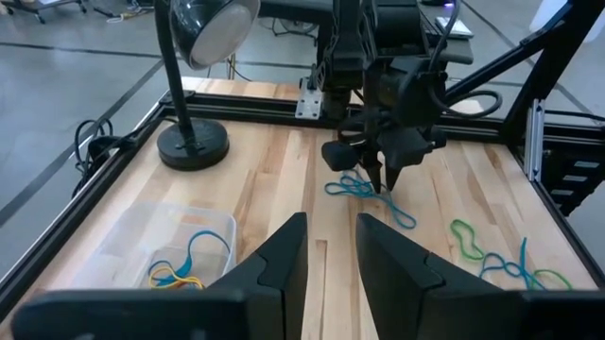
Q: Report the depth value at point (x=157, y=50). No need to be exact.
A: About 296 cm from the camera.
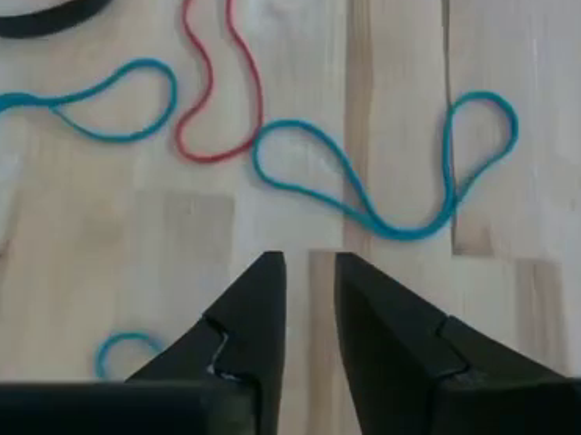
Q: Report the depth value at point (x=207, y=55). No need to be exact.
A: About 22 cm from the camera.
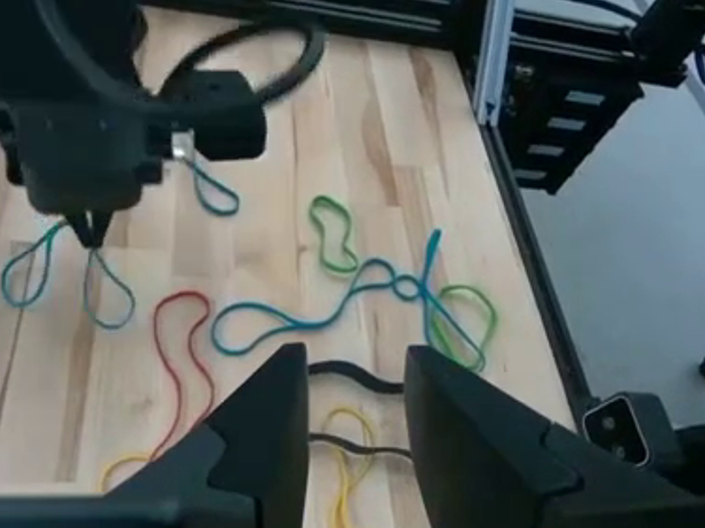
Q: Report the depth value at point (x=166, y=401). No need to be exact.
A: About 35 cm from the camera.
